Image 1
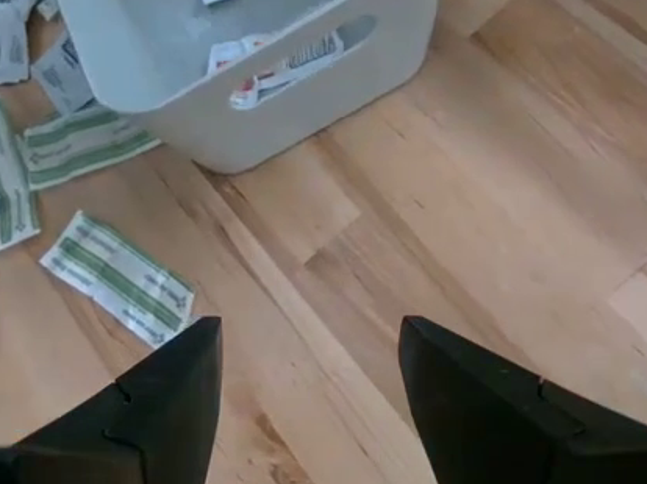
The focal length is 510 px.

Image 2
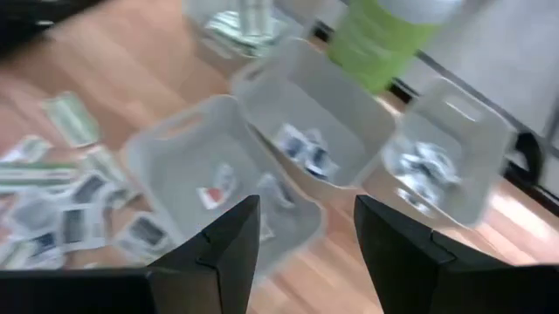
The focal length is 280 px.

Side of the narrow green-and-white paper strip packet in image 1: left.
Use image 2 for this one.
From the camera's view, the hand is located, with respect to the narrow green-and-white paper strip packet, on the right.
